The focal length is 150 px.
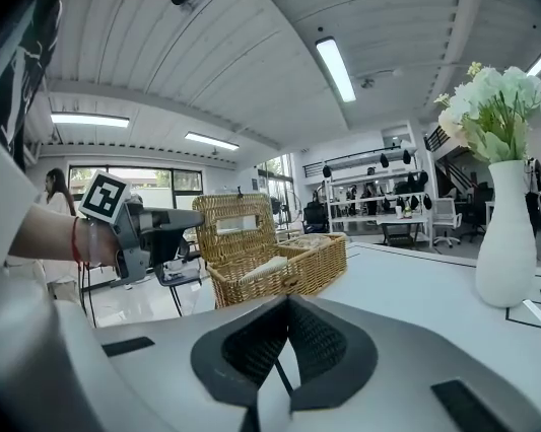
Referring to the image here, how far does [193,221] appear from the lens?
0.24 metres

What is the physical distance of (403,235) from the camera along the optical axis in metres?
1.95

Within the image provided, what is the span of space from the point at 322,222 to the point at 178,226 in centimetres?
375.7

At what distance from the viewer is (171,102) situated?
1923mm

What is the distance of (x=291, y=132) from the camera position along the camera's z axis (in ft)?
11.63

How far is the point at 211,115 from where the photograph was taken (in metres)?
2.53

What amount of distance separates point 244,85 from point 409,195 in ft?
10.74

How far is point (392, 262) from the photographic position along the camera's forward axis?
0.33 m

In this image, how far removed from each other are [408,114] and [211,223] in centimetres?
422.8

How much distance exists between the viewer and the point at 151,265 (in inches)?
8.76

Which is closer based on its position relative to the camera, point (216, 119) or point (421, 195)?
point (421, 195)

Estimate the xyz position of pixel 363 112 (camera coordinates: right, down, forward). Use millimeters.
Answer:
(1961, -2295, 2582)

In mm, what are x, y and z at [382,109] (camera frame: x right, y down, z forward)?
(2311, -2335, 2368)

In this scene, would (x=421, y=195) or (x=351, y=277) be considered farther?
(x=421, y=195)

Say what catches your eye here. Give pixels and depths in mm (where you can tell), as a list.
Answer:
- vase [506, 232]
- box [291, 263]: 241 mm

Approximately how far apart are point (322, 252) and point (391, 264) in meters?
0.22

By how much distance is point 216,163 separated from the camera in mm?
4697

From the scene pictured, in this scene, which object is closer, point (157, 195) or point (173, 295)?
point (173, 295)
